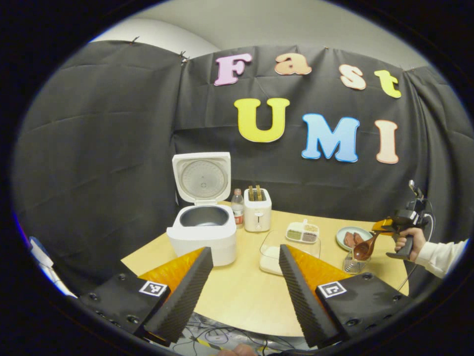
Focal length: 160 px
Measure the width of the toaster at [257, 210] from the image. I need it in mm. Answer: Probably around 127 mm.
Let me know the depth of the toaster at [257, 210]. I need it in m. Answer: The depth is 0.724 m.
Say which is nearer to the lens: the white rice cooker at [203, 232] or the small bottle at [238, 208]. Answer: The nearer one is the white rice cooker.
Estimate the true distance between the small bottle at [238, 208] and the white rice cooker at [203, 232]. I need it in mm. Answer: Around 312 mm.
